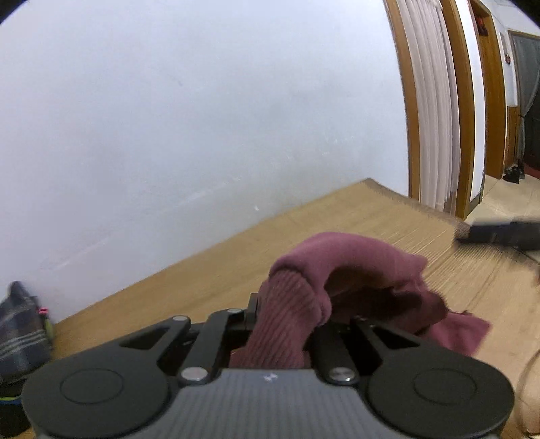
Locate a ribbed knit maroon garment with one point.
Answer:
(354, 270)

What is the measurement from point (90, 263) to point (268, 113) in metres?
0.648

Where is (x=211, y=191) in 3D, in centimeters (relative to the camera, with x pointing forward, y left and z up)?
(65.1, 15.8, 10.9)

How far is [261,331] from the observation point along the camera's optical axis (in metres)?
0.078

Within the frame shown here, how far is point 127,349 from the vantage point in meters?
0.063

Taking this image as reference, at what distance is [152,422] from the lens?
3.9 cm

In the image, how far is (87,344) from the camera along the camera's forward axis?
394 millimetres

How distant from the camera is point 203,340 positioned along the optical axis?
0.243 feet

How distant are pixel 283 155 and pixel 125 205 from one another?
0.464m

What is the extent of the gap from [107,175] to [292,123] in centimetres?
52.6

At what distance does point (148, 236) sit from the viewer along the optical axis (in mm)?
615

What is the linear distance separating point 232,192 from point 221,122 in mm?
194

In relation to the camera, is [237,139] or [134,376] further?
[237,139]

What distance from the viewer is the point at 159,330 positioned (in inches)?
3.11

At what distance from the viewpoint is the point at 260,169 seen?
0.697m

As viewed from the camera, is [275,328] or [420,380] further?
[275,328]

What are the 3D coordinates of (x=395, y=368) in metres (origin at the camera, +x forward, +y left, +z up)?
(0.057, -0.035, -0.038)

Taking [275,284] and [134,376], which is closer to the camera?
[134,376]

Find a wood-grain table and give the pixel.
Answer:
(303,219)
